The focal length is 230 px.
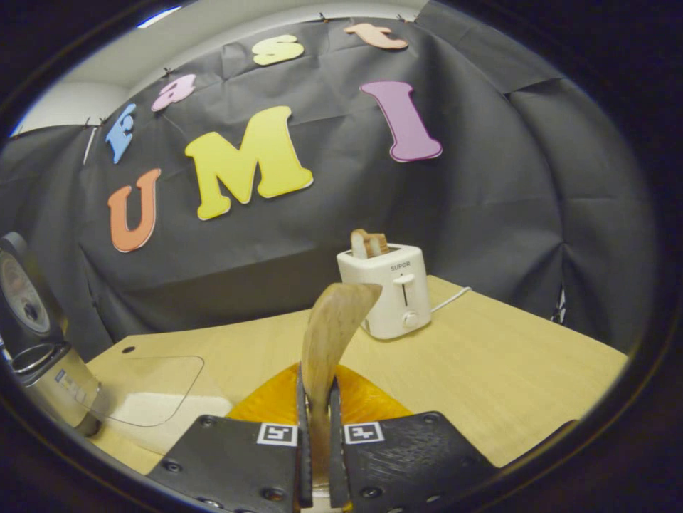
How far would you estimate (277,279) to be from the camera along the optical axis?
1.984 feet

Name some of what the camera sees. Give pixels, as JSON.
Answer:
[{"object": "wooden table", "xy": [496, 385]}, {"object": "white toaster", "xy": [386, 288]}, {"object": "spoon", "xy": [331, 320]}]

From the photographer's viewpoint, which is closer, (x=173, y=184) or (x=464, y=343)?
(x=464, y=343)

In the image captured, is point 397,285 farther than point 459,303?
No

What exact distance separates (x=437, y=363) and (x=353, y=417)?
26.5cm

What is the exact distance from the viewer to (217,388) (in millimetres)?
292

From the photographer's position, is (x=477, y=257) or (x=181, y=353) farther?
(x=477, y=257)

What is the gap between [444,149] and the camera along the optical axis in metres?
0.53

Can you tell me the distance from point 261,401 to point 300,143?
605 millimetres

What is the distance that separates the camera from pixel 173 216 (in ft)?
1.87

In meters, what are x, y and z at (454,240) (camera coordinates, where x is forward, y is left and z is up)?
(0.598, -0.315, 0.057)

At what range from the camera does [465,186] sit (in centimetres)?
55.6

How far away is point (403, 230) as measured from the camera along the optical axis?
58.4 cm

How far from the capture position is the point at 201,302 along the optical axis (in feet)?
2.00

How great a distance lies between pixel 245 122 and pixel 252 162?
0.17m

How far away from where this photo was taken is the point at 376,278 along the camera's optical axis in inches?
14.64

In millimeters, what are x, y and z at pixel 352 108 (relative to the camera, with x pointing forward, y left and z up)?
(508, -47, 447)

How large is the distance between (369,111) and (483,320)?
0.60 metres
